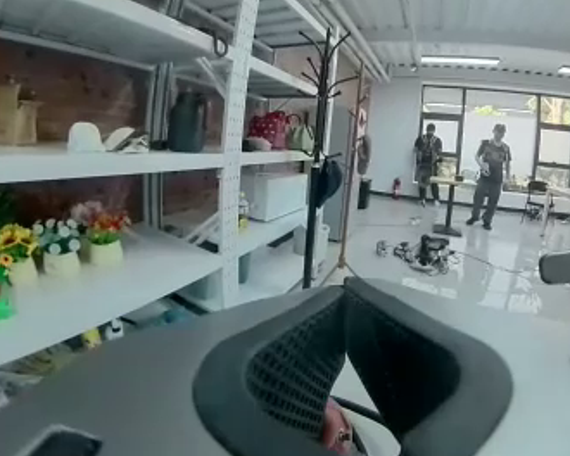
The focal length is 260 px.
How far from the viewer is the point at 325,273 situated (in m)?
2.247

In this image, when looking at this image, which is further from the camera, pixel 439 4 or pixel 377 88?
pixel 377 88

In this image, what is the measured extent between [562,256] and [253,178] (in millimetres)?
1437

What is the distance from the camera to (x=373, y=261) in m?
2.446

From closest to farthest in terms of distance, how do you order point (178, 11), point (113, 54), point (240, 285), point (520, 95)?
point (113, 54)
point (178, 11)
point (240, 285)
point (520, 95)

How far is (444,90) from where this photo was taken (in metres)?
3.979

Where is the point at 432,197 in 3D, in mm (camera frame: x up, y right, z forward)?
(502, 2933, 4656)

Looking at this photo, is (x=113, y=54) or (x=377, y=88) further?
(x=377, y=88)

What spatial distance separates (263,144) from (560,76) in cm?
611.2

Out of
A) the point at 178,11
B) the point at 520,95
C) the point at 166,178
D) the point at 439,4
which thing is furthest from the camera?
the point at 520,95

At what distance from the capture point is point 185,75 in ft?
4.310

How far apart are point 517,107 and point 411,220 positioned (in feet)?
10.979

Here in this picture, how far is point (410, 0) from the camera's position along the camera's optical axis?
184.1cm

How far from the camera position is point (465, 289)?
6.150 feet

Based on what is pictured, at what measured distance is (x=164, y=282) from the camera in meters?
0.918

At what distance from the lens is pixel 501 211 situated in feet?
13.504

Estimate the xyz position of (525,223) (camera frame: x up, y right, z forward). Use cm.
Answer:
(-17.8, 408.5, 338.1)

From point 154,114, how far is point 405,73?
16.038 feet

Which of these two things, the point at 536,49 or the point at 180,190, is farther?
the point at 536,49

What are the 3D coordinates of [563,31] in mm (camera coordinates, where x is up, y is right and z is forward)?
(2272, 3467, 1444)

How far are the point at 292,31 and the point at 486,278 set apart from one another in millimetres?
2630

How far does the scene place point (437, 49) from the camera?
3114 mm

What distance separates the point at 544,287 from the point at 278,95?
2.874 metres
